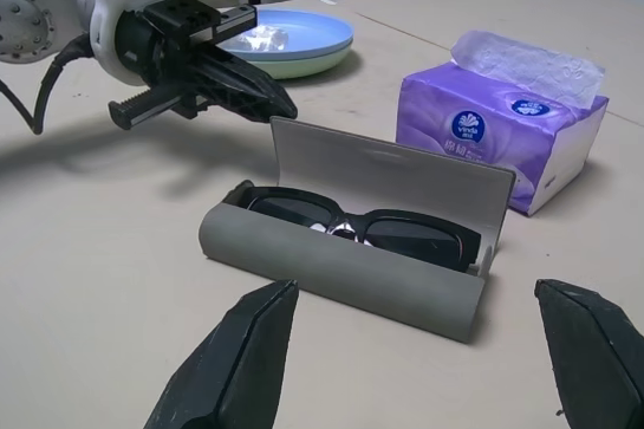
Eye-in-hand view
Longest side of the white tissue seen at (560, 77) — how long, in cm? About 10.5 cm
